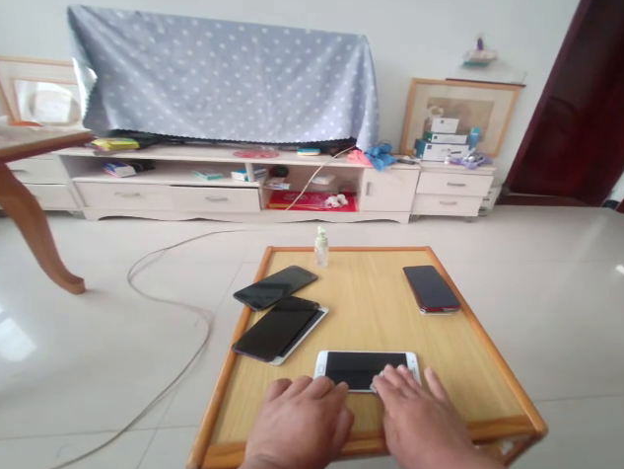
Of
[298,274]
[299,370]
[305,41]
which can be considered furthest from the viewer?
[305,41]

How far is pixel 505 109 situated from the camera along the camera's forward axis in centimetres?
177.8

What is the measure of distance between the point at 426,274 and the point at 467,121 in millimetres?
1779

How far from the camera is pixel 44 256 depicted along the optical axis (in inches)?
52.69

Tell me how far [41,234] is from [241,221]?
87.4 centimetres

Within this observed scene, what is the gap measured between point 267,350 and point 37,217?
113.6 cm

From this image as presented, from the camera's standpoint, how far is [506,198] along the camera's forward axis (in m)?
2.097

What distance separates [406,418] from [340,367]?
21.2cm

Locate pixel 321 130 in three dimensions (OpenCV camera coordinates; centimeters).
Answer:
(6.1, -77.0, 173.3)

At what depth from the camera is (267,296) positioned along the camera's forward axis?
655 mm

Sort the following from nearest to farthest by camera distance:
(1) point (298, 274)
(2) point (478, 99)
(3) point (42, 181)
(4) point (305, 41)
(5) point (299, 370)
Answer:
(5) point (299, 370) < (1) point (298, 274) < (4) point (305, 41) < (2) point (478, 99) < (3) point (42, 181)

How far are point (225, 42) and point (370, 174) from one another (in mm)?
1072

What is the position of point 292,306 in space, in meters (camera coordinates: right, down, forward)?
(-0.029, 0.177, 0.619)

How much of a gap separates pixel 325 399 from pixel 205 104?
1865mm

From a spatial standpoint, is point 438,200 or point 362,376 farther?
point 438,200

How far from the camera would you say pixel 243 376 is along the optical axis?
0.504 m

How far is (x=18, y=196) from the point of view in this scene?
1174mm

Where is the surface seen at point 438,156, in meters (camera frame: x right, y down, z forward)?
(0.741, -0.604, 1.697)

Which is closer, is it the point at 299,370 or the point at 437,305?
the point at 299,370

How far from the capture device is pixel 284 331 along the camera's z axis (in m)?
0.553

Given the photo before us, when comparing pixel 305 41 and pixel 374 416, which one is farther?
pixel 305 41

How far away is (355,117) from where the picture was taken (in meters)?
1.625

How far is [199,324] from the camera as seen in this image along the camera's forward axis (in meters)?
1.244
